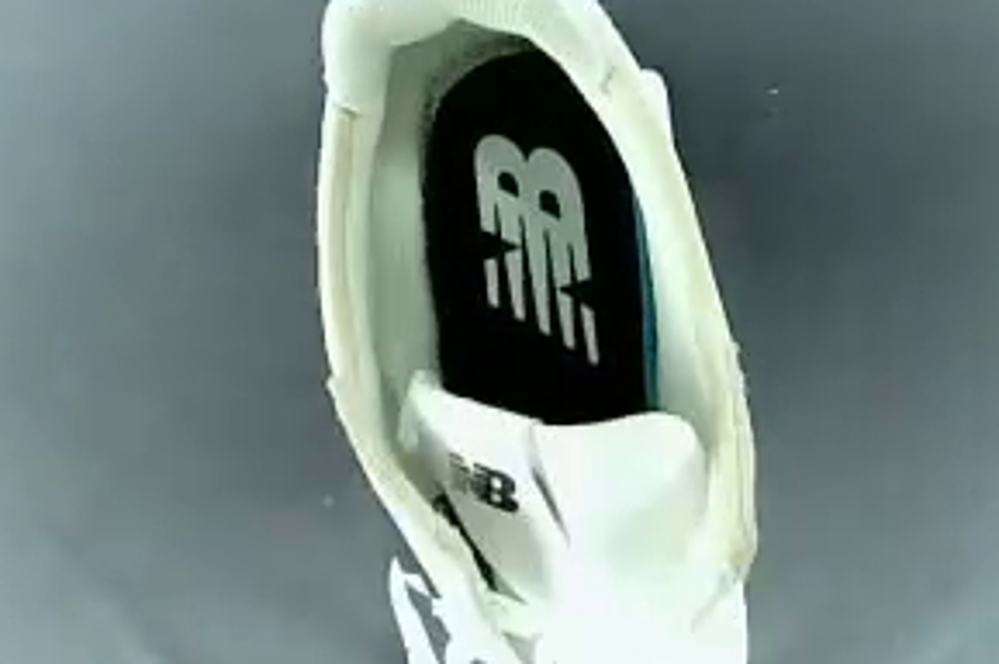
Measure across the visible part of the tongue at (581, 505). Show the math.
Actual span ≈ 5.1 cm
Opposite edges: (436, 482), (698, 525)
Span in the image = √((698 - 436)² + (525 - 482)²) = 266 px
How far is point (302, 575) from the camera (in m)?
0.25
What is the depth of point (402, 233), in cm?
16.1
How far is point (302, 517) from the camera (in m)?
0.24
